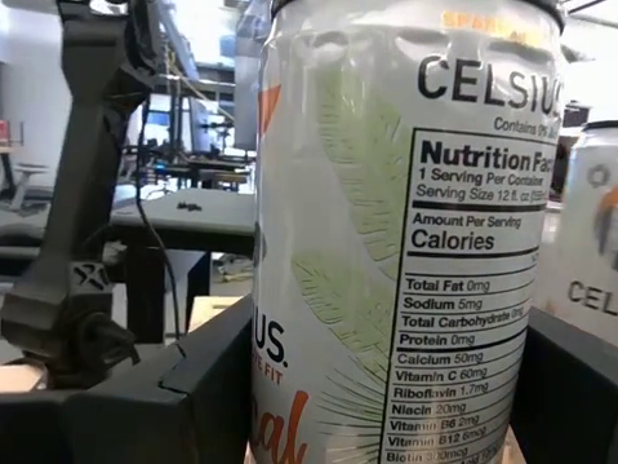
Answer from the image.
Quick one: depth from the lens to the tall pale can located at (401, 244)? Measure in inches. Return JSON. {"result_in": 2.4}
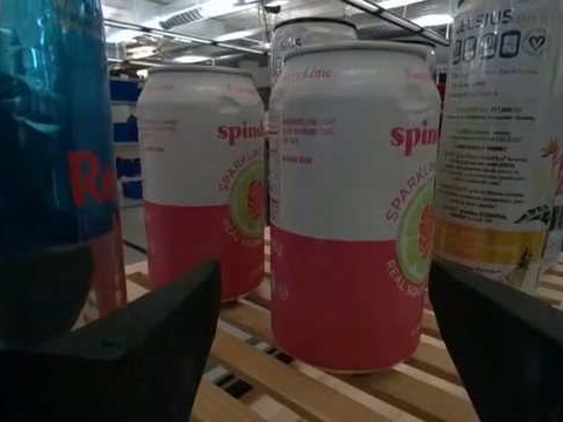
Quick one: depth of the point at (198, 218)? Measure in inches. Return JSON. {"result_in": 7.5}
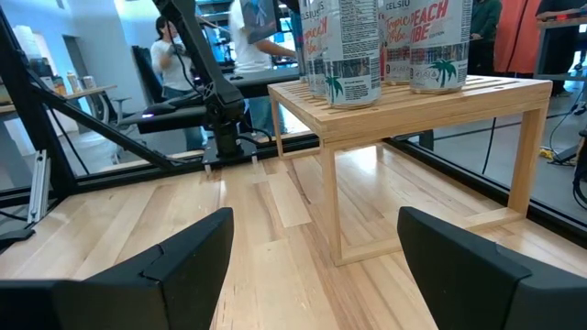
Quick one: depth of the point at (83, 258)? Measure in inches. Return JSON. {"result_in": 16.4}
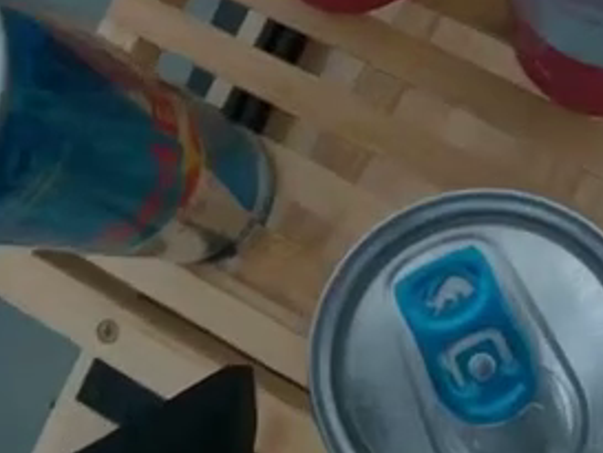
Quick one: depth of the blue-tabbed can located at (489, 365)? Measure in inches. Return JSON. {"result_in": 3.8}
